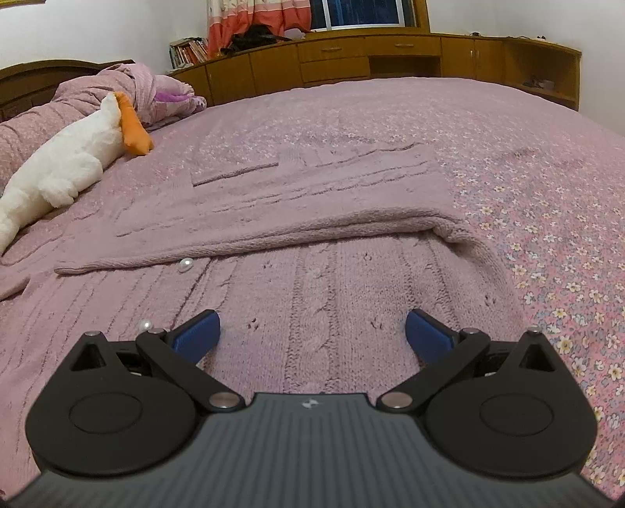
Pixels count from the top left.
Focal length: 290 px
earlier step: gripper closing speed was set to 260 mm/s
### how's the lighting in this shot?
fairly even indoor light

### How much distance separates the camera from the spot at (334, 80), in cm?
206.6cm

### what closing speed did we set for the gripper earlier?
260 mm/s

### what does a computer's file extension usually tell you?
it usually tells you what type of file it is, like .txt for plain text.

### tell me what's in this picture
a black gripper is over a bed with a pink knitted garment laid on a floral cover, with a white plush toy to the left and wooden cabinets behind.

### Tell me which of the sweater at (320, 281) and the button at (184, 266) is more distant from the lens.
the button

### 100cm: is the spot at (95, 142) farther than that from the camera? Return a boolean.
false

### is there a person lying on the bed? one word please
no

